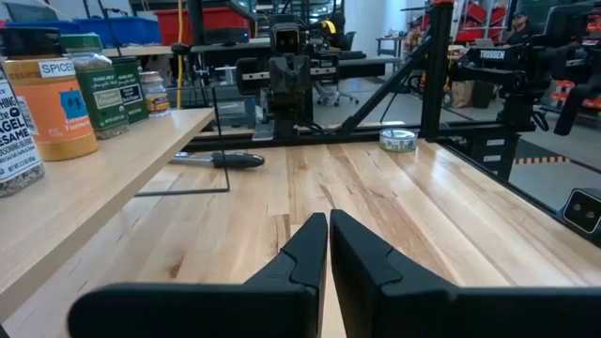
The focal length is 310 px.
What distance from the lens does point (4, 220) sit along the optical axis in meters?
0.177

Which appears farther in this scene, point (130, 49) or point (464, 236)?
point (130, 49)

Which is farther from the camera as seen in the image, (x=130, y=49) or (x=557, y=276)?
(x=130, y=49)

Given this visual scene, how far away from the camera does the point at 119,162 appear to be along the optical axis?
260 mm

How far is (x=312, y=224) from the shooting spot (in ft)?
0.296

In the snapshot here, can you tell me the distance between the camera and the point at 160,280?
334 millimetres

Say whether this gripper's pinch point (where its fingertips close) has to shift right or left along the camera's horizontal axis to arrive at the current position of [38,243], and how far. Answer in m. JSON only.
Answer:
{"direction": "left", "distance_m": 0.146}

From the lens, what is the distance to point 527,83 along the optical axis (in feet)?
2.401

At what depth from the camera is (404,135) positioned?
690mm

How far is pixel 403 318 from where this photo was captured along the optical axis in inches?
1.85

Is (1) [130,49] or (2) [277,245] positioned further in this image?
(1) [130,49]

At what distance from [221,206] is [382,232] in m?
0.250

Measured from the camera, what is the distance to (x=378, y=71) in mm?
1278

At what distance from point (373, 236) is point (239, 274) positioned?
28.8cm

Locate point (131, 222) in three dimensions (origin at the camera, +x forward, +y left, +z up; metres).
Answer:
(0.446, 0.252, -0.073)

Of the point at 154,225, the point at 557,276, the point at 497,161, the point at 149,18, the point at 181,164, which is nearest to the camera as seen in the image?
the point at 557,276

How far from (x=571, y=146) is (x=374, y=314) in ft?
13.419

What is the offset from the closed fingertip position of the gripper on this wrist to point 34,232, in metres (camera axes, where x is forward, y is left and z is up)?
(0.055, 0.157, -0.014)

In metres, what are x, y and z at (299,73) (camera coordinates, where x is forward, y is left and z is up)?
(0.526, 0.007, 0.171)

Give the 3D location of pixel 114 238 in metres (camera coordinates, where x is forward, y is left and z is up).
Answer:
(0.407, 0.255, -0.090)

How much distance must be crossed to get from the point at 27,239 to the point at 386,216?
15.20 inches

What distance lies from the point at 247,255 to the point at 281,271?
0.322 meters

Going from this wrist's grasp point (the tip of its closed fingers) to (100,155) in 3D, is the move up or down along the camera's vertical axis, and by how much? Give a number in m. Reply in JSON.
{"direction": "up", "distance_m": 0.035}

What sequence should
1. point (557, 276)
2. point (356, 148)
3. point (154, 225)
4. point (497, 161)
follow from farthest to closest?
1. point (497, 161)
2. point (356, 148)
3. point (154, 225)
4. point (557, 276)

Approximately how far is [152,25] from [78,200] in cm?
260.5

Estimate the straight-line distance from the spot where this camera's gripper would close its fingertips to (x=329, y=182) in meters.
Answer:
0.438

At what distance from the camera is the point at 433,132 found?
30.34 inches
